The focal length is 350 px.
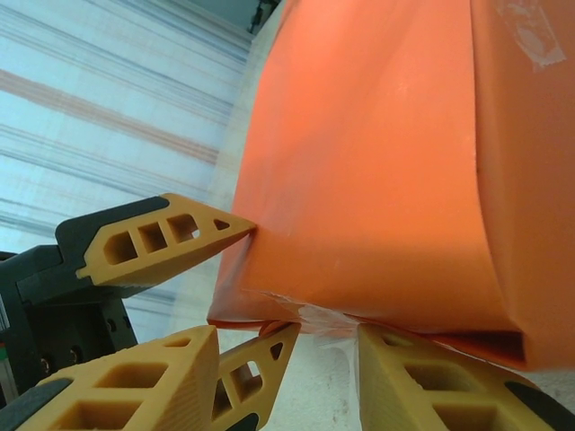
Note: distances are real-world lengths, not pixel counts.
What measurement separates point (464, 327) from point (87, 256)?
0.116 meters

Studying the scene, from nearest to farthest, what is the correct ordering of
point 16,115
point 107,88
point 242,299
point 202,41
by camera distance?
1. point 242,299
2. point 16,115
3. point 107,88
4. point 202,41

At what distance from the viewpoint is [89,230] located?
0.408 feet

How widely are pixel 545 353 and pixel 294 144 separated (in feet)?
0.332

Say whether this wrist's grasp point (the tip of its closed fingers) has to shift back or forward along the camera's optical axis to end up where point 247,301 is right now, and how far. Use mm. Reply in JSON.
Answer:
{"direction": "forward", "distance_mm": 43}

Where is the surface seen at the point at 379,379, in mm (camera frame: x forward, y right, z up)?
(73, 20, -34)

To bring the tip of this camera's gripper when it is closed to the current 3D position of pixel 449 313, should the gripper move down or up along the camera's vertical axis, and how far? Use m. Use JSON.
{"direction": "up", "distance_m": 0.017}

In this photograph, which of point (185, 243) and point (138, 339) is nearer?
point (185, 243)

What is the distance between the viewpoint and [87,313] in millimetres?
148

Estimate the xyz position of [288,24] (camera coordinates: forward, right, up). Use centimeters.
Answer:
(19.0, 0.2, 10.2)

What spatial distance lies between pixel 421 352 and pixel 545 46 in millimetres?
68

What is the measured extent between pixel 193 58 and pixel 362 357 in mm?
739

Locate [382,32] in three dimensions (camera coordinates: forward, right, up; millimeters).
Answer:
(97, 27, 50)

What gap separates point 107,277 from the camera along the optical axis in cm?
12.2

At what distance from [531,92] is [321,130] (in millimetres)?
61

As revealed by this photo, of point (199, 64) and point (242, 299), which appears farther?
point (199, 64)

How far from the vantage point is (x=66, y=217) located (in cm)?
62.4

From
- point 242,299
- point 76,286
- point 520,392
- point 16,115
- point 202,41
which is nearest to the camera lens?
point 520,392

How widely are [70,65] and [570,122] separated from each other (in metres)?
0.749

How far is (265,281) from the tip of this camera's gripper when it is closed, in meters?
0.033

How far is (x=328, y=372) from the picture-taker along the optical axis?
0.192m

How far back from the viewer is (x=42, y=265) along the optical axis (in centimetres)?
11.7

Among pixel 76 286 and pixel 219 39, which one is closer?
pixel 76 286

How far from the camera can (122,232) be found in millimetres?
128

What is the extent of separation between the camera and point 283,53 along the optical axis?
7.27 inches

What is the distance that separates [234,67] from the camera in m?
0.733

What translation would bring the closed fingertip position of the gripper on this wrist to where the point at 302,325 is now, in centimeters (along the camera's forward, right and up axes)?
(4.4, 0.6, -1.0)
